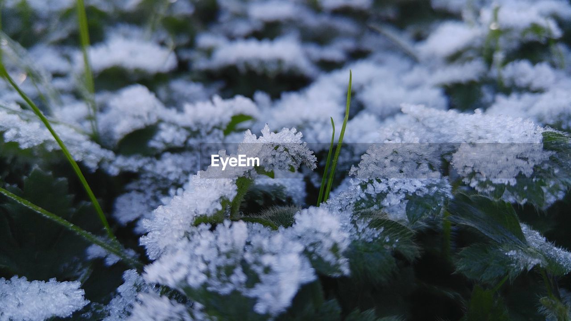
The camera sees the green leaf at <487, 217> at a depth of 0.123 m.
